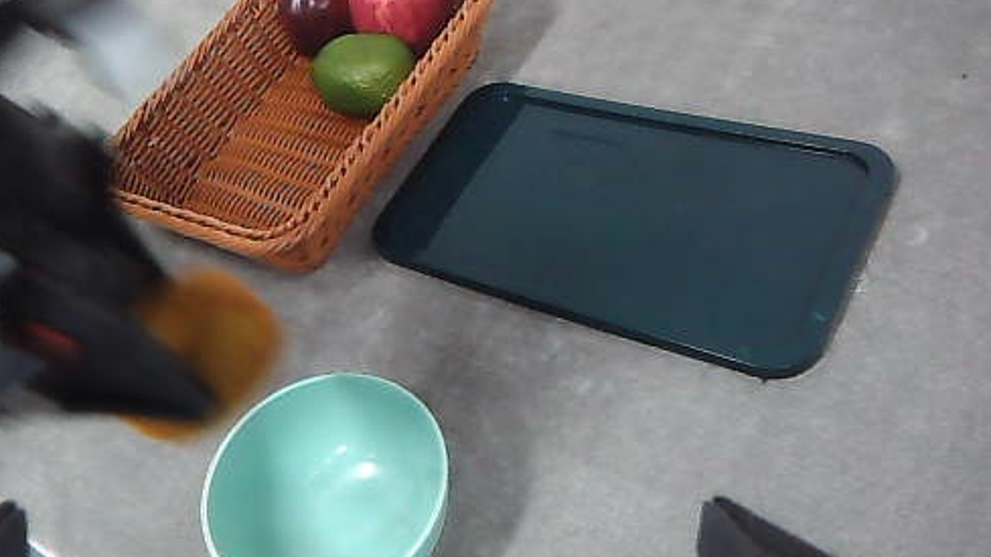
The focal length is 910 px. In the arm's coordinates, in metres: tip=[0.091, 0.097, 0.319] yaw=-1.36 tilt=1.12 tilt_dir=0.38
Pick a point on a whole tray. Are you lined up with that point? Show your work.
Whole tray: pixel (635, 219)
Going straight down, the gripper lands: below the image
Error right in the image ≈ 0.066 m
Error up in the image ≈ 0.329 m
Image right, in the arm's axes = (cos(yaw), sin(yaw)) = (cos(-1.36), sin(-1.36)) = (0.209, -0.978)
Image up, in the arm's axes = (-sin(yaw), cos(yaw)) = (0.978, 0.209)
Move = error right × image right + error up × image up = 0.066 × (0.209, -0.978) + 0.329 × (0.978, 0.209) = (0.336, 0.004) m
New position = tip + move = (0.091, 0.097) + (0.336, 0.004) = (0.427, 0.101) m
Distance to move = √(0.336² + 0.004²) = 0.336 m
Lined up (within 0.02 m)? 0.336 ≥ 0.02, so no
